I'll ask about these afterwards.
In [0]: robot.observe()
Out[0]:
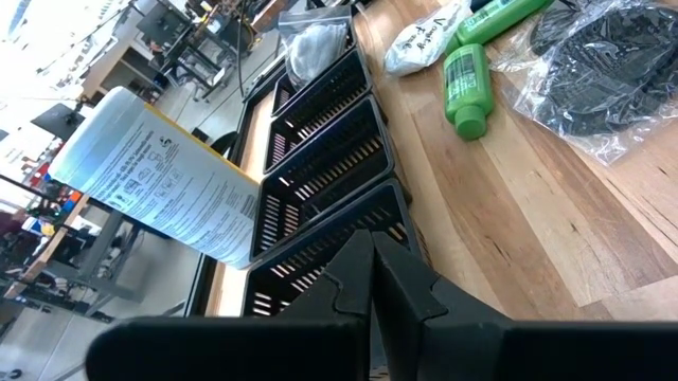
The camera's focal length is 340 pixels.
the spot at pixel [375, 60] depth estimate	18.9 inches
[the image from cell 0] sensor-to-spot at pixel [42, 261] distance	96.4 inches
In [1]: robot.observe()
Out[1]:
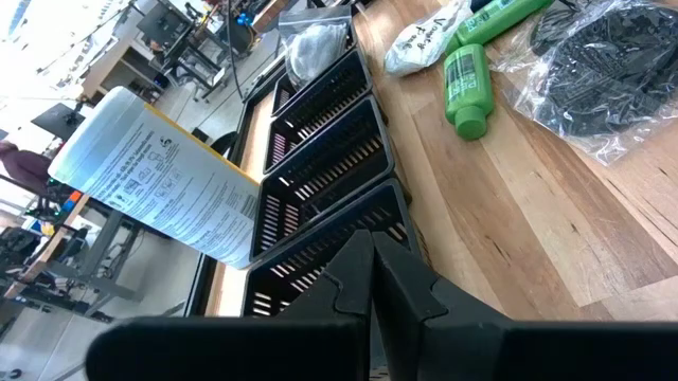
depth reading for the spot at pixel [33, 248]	102.3 inches
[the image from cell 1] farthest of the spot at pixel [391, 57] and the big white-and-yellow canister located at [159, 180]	the spot at pixel [391, 57]
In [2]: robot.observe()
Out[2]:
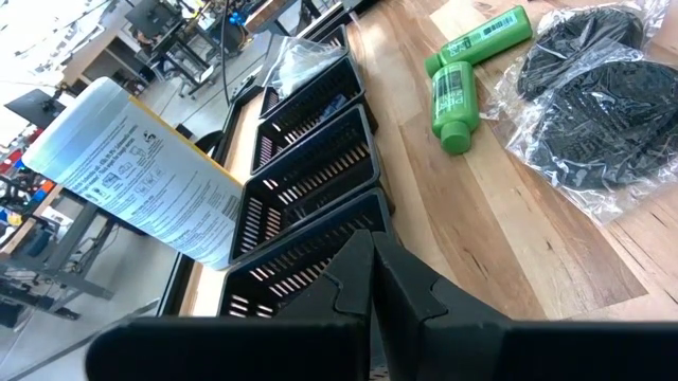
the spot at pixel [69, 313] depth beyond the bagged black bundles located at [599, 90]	115.9 inches
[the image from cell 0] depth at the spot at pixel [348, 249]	3.5 inches
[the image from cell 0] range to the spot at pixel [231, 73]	214.5 inches
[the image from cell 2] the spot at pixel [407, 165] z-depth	12.3 inches
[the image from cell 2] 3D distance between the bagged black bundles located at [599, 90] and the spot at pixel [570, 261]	4.7 inches
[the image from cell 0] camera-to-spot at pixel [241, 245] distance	15.3 inches
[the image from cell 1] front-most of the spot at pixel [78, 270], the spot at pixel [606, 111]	the spot at pixel [606, 111]
